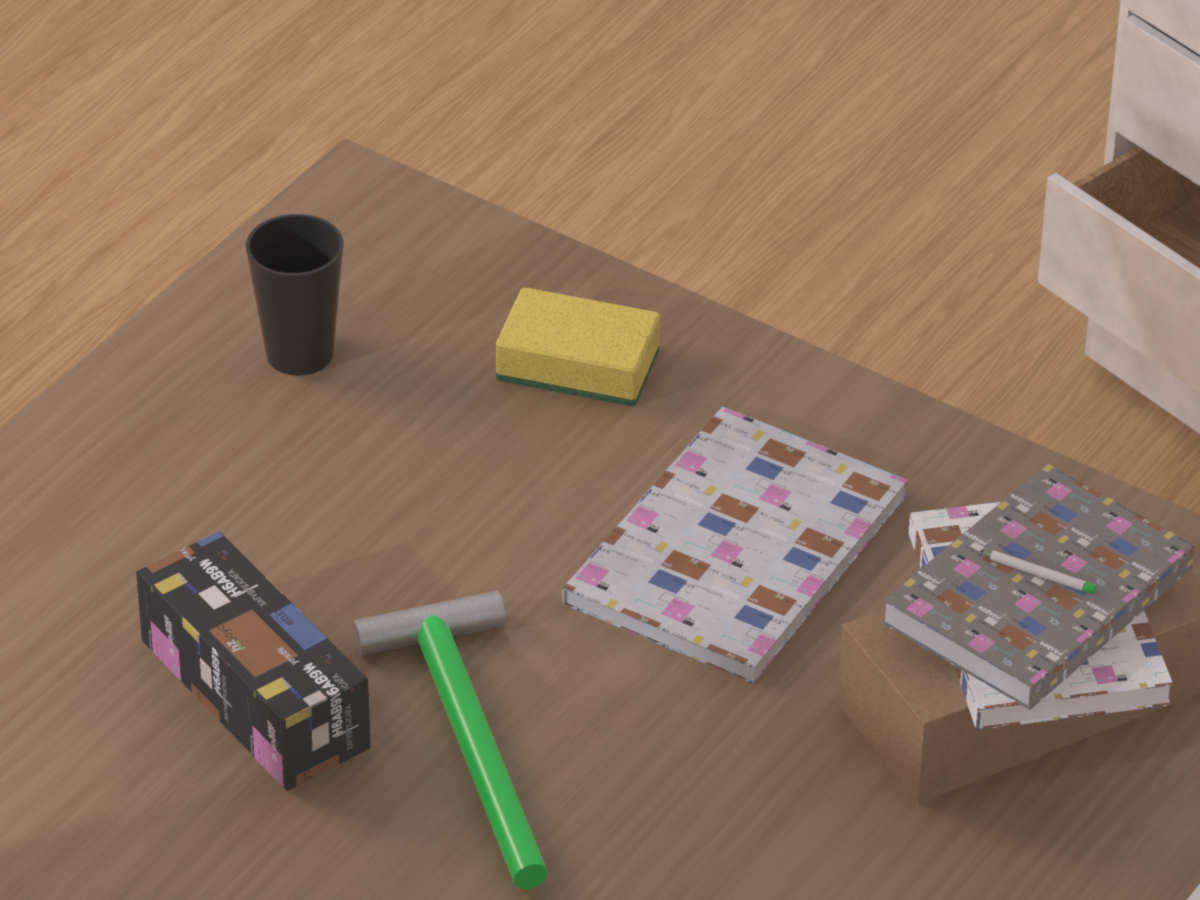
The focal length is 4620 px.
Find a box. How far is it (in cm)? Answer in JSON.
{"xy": [254, 660], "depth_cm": 329.0}
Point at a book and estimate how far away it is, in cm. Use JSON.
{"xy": [1029, 611], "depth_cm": 325.7}
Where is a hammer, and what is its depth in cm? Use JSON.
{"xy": [464, 710], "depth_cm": 332.0}
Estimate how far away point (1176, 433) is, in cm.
477.2
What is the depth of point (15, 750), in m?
3.32
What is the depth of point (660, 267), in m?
4.97
